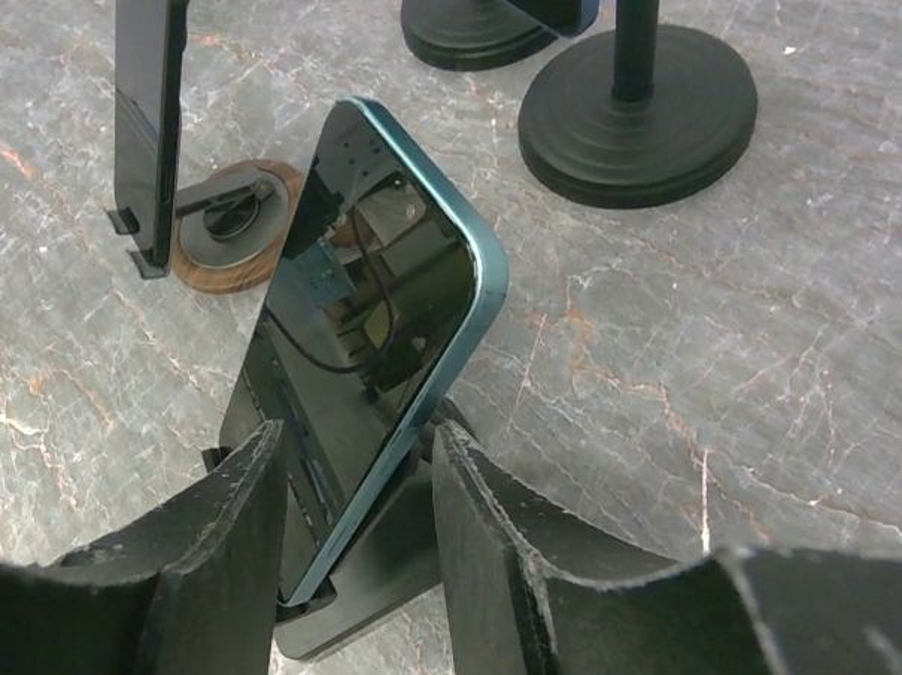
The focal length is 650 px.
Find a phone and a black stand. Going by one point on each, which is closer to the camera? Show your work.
Phone: at (385, 297), depth ≈ 14.4 cm
Black stand: at (631, 142), depth ≈ 30.8 cm
Depths: 14.4 < 30.8
Closer to the camera: phone
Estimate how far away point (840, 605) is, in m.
0.032
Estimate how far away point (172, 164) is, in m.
0.299
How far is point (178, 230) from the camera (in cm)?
38.6
